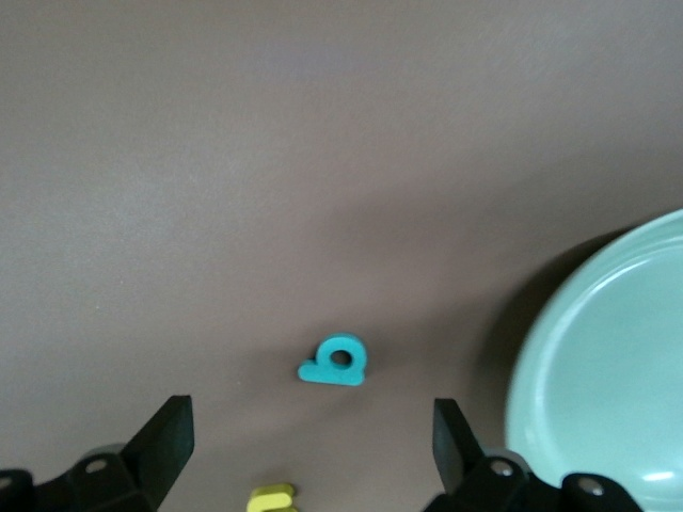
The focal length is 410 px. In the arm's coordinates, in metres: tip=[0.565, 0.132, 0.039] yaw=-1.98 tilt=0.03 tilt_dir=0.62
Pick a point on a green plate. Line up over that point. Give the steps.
Green plate: at (596, 397)
Where the gripper would land: (323, 371)
Offset right in the picture ≈ 0.138 m
Offset up in the picture ≈ -0.016 m
Picture right, in the arm's axes = (cos(yaw), sin(yaw)) = (cos(-1.98), sin(-1.98)) = (-0.398, -0.917)
Picture up, in the arm's axes = (-sin(yaw), cos(yaw)) = (0.917, -0.398)
Move = offset right × picture right + offset up × picture up = 0.138 × (-0.398, -0.917) + (-0.016) × (0.917, -0.398) = (-0.070, -0.120) m
Goal = tip + move = (0.565, 0.132) + (-0.070, -0.120) = (0.495, 0.012) m
Distance to move = √((-0.070)² + (-0.120)²) = 0.139 m
Lined up before moving (within 0.02 m)? 0.139 ≥ 0.02, so no
